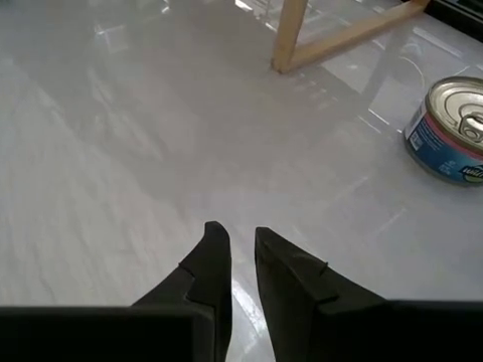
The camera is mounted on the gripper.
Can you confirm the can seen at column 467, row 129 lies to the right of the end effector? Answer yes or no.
Yes.
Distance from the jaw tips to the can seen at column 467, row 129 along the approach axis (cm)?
Roughly 14.0 cm.
